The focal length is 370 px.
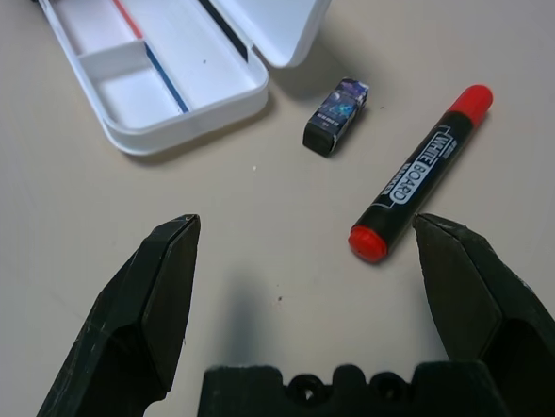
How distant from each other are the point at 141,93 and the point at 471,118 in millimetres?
182

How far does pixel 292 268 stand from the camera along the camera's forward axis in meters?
0.171

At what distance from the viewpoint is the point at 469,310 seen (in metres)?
0.087

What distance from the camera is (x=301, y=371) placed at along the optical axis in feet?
0.497

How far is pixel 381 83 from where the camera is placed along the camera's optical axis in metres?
0.231

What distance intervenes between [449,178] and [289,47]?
0.108 meters

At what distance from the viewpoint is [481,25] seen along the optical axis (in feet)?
0.867

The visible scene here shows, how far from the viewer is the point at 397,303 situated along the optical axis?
0.165 metres

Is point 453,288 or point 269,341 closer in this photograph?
point 453,288

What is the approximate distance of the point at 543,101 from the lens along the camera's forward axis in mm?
228

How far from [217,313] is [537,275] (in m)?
0.150

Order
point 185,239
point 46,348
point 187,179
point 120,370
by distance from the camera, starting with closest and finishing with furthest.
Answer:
point 120,370 → point 185,239 → point 46,348 → point 187,179

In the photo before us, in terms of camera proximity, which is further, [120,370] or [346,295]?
[346,295]

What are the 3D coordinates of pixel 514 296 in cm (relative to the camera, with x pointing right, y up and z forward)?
(5.0, -1.9, 7.9)

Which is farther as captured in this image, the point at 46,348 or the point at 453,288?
the point at 46,348

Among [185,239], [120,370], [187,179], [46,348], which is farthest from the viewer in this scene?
[187,179]

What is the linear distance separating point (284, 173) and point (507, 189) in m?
0.119

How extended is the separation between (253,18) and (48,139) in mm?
131

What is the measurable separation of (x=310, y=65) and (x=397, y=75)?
5.6 centimetres

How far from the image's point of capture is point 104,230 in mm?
177

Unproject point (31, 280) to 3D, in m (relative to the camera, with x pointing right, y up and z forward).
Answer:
(-0.109, -0.032, 0.164)

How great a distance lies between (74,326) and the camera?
0.155 meters

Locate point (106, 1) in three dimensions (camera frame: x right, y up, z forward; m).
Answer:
(-0.117, 0.142, 0.251)
